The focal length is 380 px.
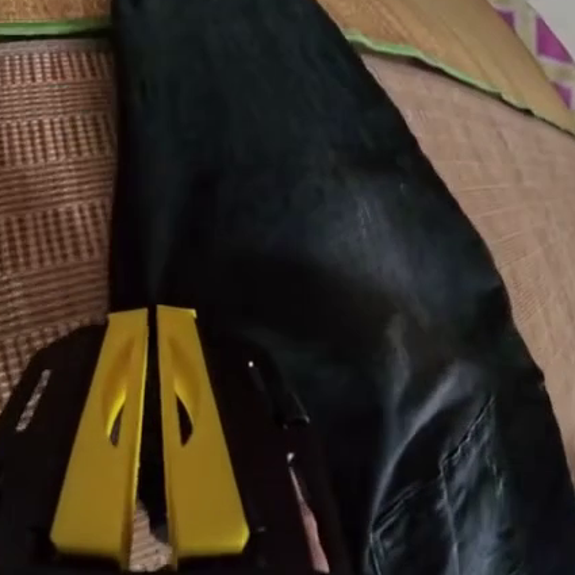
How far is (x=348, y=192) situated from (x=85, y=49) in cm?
29.8

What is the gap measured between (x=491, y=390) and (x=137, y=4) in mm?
553

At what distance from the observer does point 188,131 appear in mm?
310

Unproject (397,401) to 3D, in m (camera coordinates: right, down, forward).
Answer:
(0.088, 0.084, 0.293)

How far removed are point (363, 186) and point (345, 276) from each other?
4.70 inches

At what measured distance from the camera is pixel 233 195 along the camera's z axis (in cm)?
31.0

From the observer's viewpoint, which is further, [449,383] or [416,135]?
[416,135]

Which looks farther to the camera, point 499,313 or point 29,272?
point 499,313

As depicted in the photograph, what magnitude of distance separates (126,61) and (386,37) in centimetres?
53.3

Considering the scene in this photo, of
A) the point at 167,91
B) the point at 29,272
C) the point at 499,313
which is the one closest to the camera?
the point at 29,272

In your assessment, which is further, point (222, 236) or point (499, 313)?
point (499, 313)

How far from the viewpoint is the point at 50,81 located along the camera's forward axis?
0.908 ft

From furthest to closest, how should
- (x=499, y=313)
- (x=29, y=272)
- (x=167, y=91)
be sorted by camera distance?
(x=499, y=313) → (x=167, y=91) → (x=29, y=272)

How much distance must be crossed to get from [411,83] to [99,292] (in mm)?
628

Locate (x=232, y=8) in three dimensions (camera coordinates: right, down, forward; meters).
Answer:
(-0.043, -0.342, 0.408)

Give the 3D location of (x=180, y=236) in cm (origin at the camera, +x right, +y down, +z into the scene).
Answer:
(-7.8, -3.9, 27.7)

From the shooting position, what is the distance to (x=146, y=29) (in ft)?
1.076

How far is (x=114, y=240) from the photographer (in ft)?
0.867

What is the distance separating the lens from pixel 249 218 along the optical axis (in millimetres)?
310

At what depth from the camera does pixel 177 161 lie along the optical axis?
295 mm

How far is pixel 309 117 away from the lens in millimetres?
401

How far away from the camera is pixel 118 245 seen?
262 millimetres

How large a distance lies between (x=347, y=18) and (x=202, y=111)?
1.454 ft
